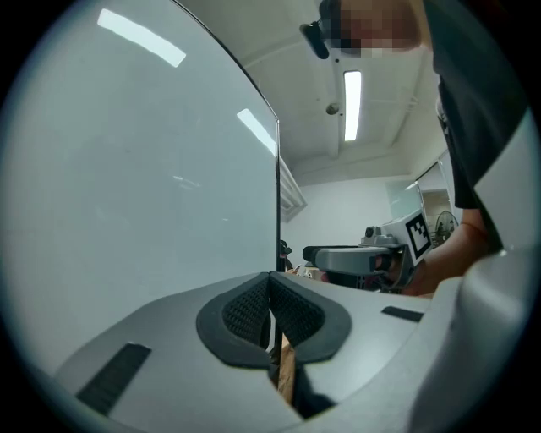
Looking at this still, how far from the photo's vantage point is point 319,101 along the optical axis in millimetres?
1636

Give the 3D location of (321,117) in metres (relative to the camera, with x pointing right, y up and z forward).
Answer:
(0.981, 1.844, 1.981)

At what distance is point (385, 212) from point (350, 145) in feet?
6.195

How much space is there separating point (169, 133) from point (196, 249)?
0.169 m

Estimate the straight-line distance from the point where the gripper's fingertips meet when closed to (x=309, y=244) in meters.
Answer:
2.964

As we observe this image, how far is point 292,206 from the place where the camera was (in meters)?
3.268

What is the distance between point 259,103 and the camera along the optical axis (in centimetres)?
37.8

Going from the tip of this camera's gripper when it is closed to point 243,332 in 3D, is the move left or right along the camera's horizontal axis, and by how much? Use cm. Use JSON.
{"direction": "left", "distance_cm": 2.7}

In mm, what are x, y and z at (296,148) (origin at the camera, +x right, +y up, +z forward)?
(647, 1638, 2894)

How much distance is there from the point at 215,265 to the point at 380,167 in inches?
149.91

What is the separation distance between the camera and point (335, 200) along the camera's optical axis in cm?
282.3

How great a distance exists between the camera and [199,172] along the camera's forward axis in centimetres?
17.8

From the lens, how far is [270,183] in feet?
1.292

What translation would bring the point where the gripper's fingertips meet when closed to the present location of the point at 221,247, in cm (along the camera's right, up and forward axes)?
(-9.1, -0.3, 9.8)

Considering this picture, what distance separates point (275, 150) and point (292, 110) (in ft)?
7.118

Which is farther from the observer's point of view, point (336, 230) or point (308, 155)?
point (308, 155)

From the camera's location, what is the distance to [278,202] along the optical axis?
1.390 feet

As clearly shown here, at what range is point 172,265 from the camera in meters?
0.130

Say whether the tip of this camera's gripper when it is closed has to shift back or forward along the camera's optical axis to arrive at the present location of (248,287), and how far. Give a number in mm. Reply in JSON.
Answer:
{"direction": "back", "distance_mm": 30}

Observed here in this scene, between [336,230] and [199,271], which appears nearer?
[199,271]

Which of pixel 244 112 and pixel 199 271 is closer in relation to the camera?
pixel 199 271

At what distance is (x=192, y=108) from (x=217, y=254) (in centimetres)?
25.3

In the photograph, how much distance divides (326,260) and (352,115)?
2.304 m

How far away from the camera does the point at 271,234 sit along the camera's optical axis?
371 mm

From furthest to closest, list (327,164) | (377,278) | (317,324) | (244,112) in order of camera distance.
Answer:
(327,164) → (244,112) → (377,278) → (317,324)

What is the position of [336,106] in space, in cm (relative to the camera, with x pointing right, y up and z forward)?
(100.7, 164.1, 144.0)

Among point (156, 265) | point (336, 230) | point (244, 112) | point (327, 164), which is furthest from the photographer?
point (327, 164)
